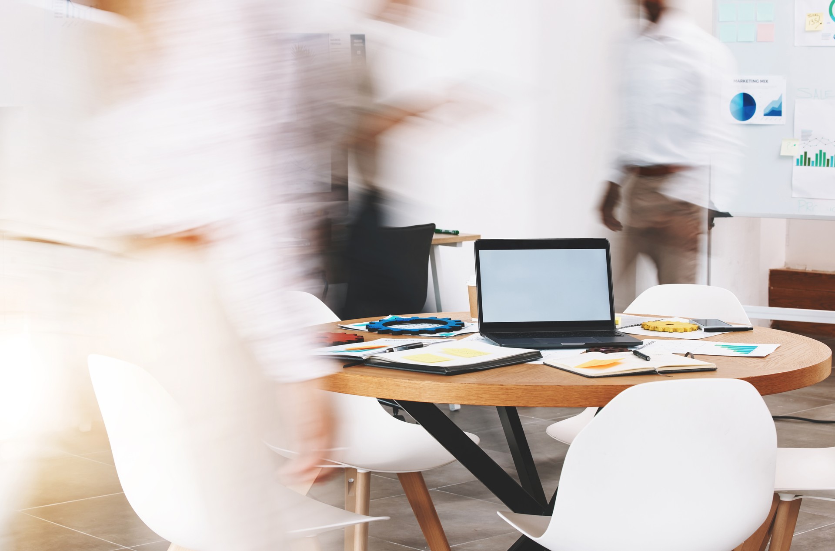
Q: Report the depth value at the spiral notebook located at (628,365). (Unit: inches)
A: Close to 109.4 in.
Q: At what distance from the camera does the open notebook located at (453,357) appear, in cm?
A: About 278.4 cm.
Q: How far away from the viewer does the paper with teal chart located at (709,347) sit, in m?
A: Close to 3.089 m.
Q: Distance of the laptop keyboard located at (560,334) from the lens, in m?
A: Somewhere near 3.047 m.
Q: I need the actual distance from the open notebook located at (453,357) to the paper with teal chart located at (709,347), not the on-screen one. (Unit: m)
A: ~0.664 m
